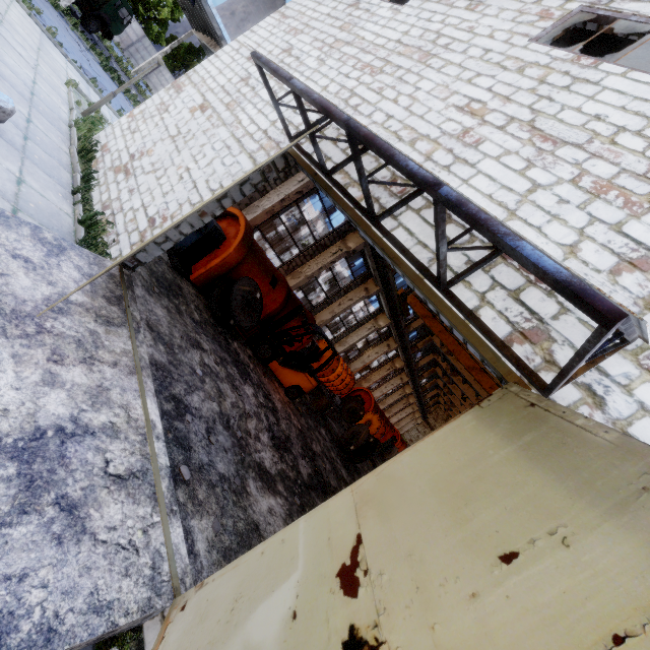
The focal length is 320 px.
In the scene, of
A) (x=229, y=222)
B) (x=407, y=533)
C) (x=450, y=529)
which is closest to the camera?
(x=450, y=529)

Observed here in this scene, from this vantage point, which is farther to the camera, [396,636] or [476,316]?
[476,316]

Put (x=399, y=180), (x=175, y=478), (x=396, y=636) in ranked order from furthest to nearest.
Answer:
(x=399, y=180)
(x=175, y=478)
(x=396, y=636)

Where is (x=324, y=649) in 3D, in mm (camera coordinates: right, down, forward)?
(-3, 1861, 1864)

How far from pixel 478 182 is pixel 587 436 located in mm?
3463

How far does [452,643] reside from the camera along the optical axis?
1534 mm

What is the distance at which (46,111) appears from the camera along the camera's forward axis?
8.55 metres

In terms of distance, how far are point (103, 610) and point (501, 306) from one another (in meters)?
4.60

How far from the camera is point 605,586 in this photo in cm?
139

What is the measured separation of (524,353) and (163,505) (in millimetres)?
4234

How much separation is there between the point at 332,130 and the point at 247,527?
22.5 feet

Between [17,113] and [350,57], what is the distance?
24.1ft

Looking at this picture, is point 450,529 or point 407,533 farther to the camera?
point 407,533

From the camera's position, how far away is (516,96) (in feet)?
15.8

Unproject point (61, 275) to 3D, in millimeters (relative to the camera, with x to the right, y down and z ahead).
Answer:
(-3931, -735, 4848)

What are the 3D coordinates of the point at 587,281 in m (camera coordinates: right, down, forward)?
(1.37, -0.23, 1.69)

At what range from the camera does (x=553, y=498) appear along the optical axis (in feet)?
6.10

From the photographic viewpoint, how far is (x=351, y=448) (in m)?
13.8

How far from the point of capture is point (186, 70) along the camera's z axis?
45.2 m

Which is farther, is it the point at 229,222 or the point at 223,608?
the point at 229,222

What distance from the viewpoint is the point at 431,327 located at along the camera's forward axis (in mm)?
21734

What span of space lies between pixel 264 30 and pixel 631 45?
8.79m

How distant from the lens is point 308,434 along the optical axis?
11.0m
